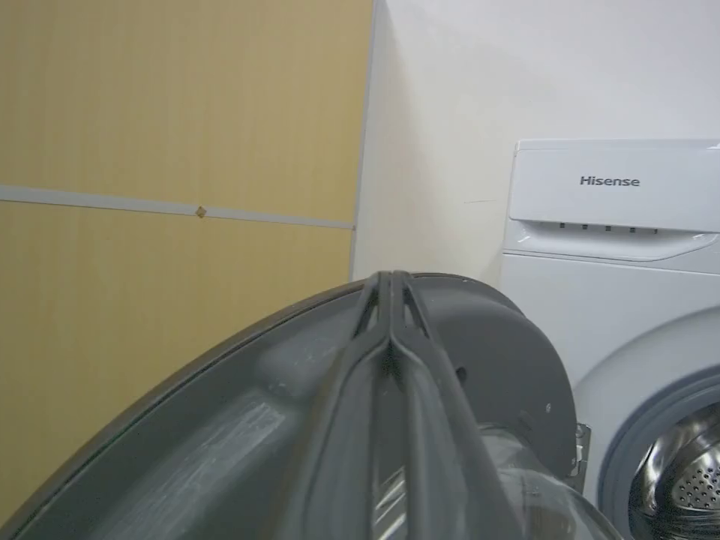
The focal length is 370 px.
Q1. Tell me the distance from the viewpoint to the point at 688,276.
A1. I'd say 12.4 inches.

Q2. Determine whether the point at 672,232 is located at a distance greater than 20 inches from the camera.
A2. no

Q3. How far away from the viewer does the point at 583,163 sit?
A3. The camera is 14.5 inches from the point at 583,163.

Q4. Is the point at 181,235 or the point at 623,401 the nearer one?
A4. The point at 623,401, I think.

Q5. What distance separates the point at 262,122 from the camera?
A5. Roughly 29.9 inches from the viewpoint.

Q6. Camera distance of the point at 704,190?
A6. It's roughly 12.1 inches from the lens.

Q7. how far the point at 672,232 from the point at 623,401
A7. About 7.2 inches.

